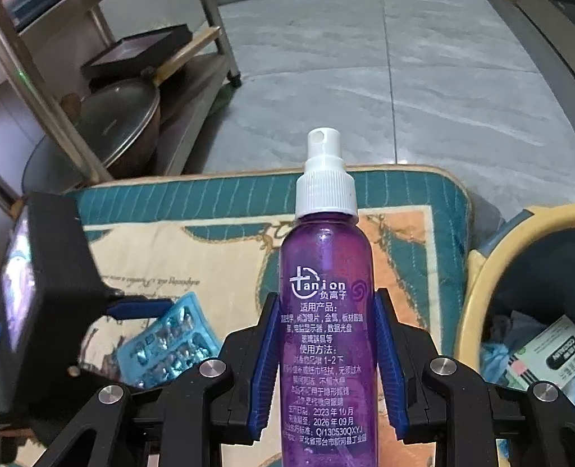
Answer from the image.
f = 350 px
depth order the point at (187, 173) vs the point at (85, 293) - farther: The point at (187, 173).
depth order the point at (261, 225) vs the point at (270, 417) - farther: The point at (261, 225).
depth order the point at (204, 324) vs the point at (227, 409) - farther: The point at (204, 324).
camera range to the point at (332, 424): 0.09 metres.
